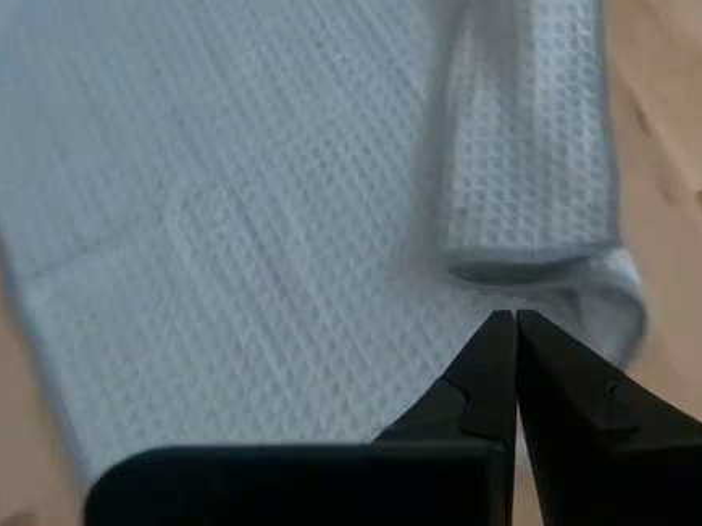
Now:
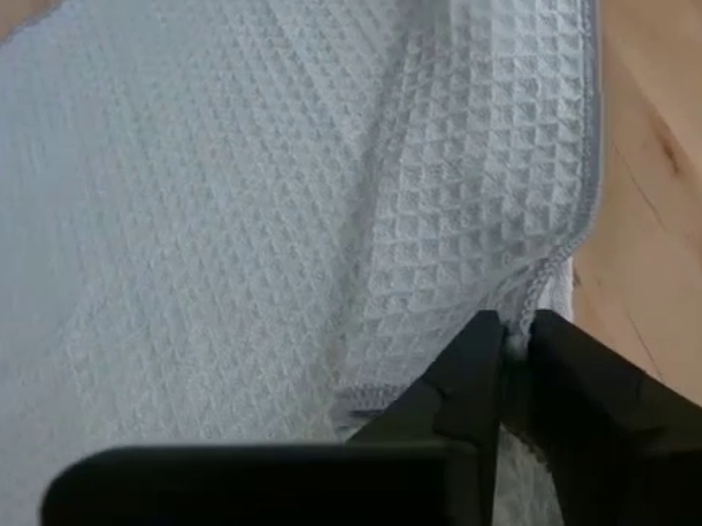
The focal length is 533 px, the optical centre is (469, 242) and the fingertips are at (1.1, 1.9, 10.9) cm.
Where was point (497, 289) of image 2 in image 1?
[549, 192]
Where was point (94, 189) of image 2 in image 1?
[171, 100]
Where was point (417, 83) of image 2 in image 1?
[477, 53]
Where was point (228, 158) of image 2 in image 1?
[307, 86]
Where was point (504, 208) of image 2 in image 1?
[551, 140]
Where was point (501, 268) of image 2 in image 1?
[550, 178]
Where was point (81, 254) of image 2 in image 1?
[166, 154]
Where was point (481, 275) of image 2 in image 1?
[536, 182]
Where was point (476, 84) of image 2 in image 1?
[523, 59]
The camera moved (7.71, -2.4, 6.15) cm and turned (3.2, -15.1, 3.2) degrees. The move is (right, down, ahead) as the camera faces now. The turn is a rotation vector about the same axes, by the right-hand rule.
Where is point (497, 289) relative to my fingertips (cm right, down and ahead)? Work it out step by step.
In image 1: (549, 192)
Lens distortion: small
With the camera's turn undone = (549, 192) rotated by (-3.2, 15.1, -3.2) degrees = (699, 210)
Parallax in x = 699 - 497 = 202 px
Pixels from centre = 699 - 469 = 230 px
Depth = (focal length * move right - pixels from centre * move ahead) / parallax = (533 * 7.71 - 230 * 6.15) / 202 = (4109.43 - 1414.5) / 202 = 2694.93 / 202 = 13.3 cm
Right of the camera = (x - centre x) * depth / focal length = (497 - 469) * 13.3 / 533 = 0.7 cm
Down from the camera = (y - centre y) * depth / focal length = (289 - 242) * 13.3 / 533 = 1.2 cm
Offset = (right, down, depth) - fingertips = (0.7, 1.2, 13.3) - (1.1, 1.9, 10.9) = (-0.4, -0.7, 2.4) cm
Would closing now pinch that exact spot? no
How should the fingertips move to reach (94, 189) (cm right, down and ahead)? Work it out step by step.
In image 1: (171, 100)
Lens distortion: small
With the camera's turn undone = (171, 100) rotated by (-3.2, 15.1, -3.2) degrees = (332, 155)
Parallax in x = 332 - 94 = 238 px
Pixels from centre = 332 - 469 = -137 px
Depth = (focal length * move right - pixels from centre * move ahead) / parallax = (533 * 7.71 - (-137) * 6.15) / 238 = (4109.43 - (-842.55)) / 238 = 4951.98 / 238 = 20.8 cm
Right of the camera ≈ -14.9 cm
Down from the camera ≈ -2.1 cm
Offset = (right, down, depth) - fingertips = (-14.9, -2.1, 20.8) - (1.1, 1.9, 10.9) = (-16.0, -4.0, 9.9) cm
Would closing now pinch that exact spot? no
